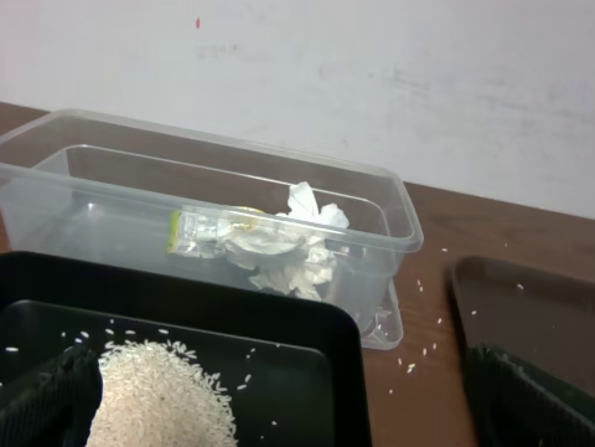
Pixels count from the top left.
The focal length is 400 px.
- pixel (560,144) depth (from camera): 57 cm.
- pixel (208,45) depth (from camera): 54 cm.
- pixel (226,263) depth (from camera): 28 cm.
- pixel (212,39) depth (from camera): 53 cm.
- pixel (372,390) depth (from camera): 29 cm.
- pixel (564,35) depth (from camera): 50 cm.
